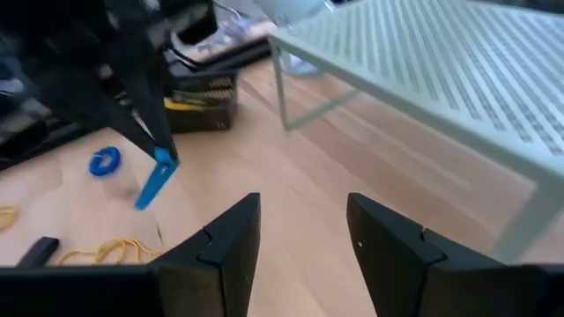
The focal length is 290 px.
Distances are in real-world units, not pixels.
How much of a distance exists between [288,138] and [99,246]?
283mm

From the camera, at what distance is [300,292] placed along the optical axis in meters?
0.28

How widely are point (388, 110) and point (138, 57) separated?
0.38 m

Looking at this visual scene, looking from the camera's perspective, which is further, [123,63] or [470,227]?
[470,227]

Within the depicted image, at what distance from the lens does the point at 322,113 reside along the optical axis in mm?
473

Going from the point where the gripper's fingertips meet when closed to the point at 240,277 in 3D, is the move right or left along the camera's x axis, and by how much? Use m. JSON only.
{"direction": "left", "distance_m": 0.021}

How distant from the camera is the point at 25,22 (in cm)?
16.0

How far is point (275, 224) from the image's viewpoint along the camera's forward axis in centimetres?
33.3

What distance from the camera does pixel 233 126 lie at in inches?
18.69

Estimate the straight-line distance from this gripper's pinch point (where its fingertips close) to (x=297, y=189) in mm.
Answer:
258

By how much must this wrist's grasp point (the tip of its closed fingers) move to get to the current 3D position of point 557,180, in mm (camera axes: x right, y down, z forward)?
(145, -5, 50)

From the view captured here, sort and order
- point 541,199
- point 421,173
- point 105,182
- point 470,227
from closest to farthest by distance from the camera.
point 541,199
point 470,227
point 421,173
point 105,182

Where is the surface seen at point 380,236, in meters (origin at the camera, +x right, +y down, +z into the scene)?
(0.028, 0.022, 0.080)

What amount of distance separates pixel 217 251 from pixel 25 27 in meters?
0.19

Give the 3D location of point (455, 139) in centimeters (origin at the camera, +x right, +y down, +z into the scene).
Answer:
(12.4, -1.3, 20.2)

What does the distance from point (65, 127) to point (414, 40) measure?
0.56m

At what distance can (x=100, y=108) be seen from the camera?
182 mm

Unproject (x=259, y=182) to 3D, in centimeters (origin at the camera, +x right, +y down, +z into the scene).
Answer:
(-2.8, 3.4, 38.2)

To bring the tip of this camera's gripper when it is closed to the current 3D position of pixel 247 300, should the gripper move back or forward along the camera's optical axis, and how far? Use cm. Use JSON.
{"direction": "back", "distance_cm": 2.5}

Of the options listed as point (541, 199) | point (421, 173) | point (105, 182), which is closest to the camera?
point (541, 199)

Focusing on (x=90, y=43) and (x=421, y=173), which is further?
(x=421, y=173)

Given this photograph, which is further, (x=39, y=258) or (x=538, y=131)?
(x=39, y=258)

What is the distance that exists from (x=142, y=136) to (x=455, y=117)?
0.707 ft

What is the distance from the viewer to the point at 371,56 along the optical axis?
0.923 feet

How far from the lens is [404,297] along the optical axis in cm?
6.9

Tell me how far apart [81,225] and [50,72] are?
0.860 ft

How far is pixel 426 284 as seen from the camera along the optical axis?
0.06m
